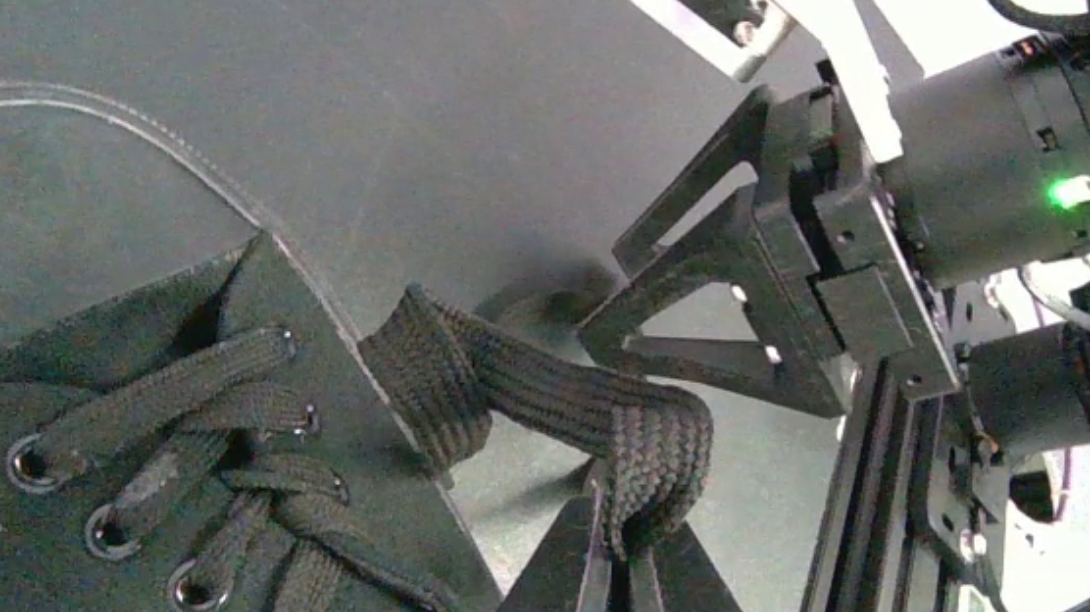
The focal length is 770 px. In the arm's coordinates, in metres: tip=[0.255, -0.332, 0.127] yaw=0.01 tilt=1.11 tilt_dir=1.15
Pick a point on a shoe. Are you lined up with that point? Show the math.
Shoe: pixel (230, 550)
Going straight down, the gripper lands at: (378, 585)
Error right in the picture ≈ -0.027 m
Error up in the picture ≈ 0.003 m
Picture right, in the arm's axes = (cos(yaw), sin(yaw)) = (cos(0.01), sin(0.01)) = (1.000, 0.010)
Picture up, in the arm's axes = (-sin(yaw), cos(yaw)) = (-0.010, 1.000)
Move = error right × picture right + error up × picture up = -0.027 × (1.000, 0.010) + 0.003 × (-0.010, 1.000) = (-0.027, 0.003) m
Goal = tip + move = (0.255, -0.332) + (-0.027, 0.003) = (0.228, -0.329) m
Length of the move = √((-0.027)² + 0.003²) = 0.027 m
Lined up (within 0.02 m)? 0.027 ≥ 0.02, so no
